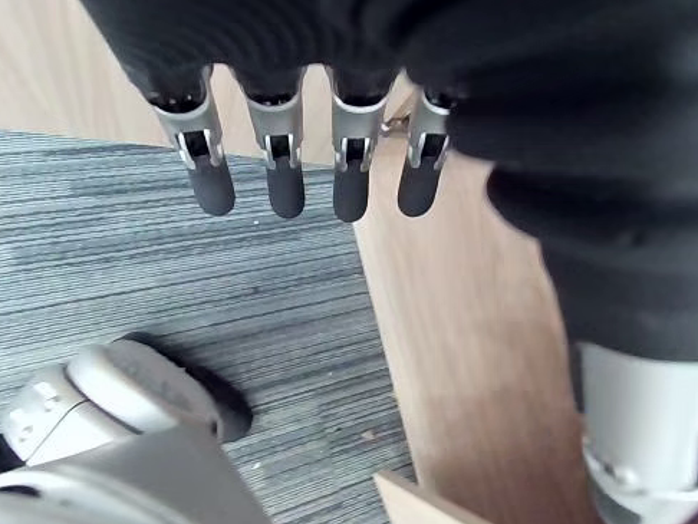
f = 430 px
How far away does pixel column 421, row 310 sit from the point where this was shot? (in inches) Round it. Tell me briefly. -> Depth: 24 inches.
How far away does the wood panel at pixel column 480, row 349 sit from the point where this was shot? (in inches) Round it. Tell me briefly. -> Depth: 24 inches.
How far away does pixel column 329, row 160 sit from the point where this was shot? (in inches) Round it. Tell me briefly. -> Depth: 24 inches.
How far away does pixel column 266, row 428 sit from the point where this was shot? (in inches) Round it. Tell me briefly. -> Depth: 22 inches.
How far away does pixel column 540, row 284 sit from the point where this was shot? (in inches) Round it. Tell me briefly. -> Depth: 27 inches.
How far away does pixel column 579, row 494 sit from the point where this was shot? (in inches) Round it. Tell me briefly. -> Depth: 24 inches.
